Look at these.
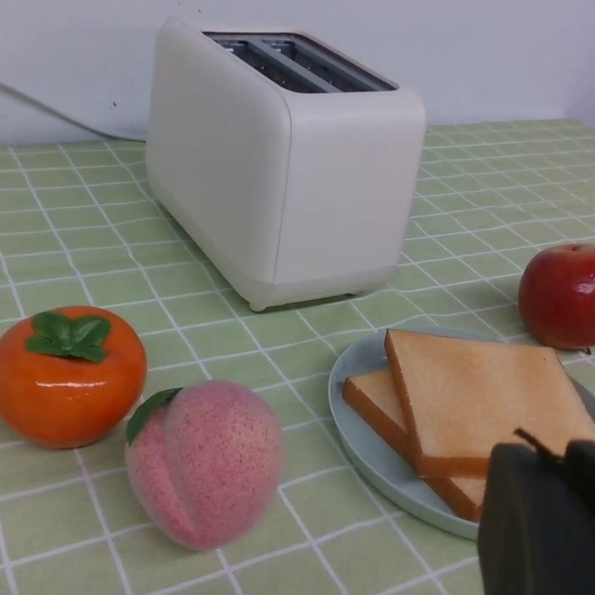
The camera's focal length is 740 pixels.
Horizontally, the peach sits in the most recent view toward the left.
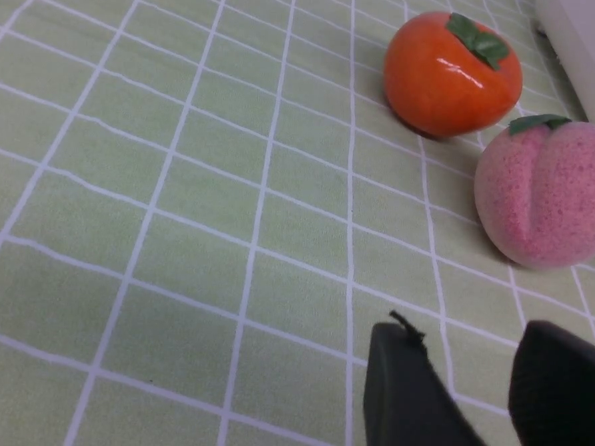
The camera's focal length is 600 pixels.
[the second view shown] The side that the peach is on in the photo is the right.
